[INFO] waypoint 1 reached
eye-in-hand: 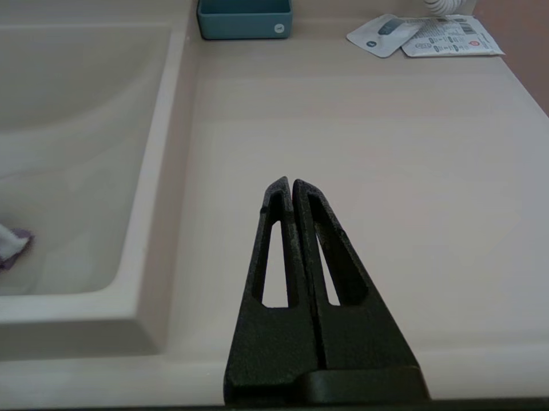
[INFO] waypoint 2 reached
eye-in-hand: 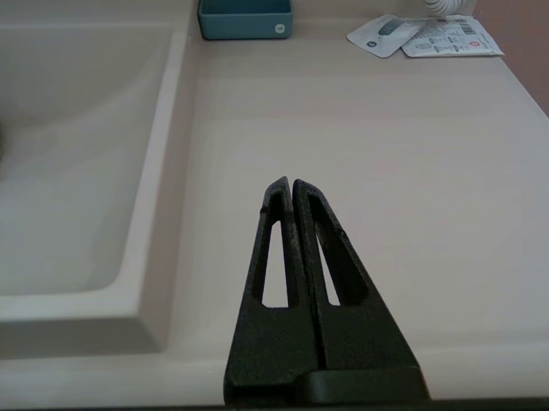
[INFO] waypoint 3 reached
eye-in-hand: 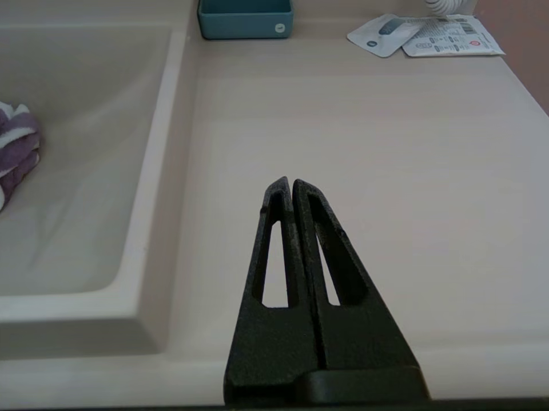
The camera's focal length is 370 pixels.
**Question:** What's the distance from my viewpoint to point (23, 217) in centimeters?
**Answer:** Depth: 36.1cm.

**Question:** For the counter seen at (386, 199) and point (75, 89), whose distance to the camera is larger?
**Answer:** The farther one is point (75, 89).

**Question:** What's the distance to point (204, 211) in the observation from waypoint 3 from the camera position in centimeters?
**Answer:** Depth: 31.1cm.

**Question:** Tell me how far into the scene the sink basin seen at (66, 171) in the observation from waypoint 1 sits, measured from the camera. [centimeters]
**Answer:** Approximately 39.9cm.

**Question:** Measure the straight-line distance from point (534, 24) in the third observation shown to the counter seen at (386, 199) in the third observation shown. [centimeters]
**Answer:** They're about 46.2cm apart.

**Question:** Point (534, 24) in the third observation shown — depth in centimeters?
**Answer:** Maybe 55.4cm.

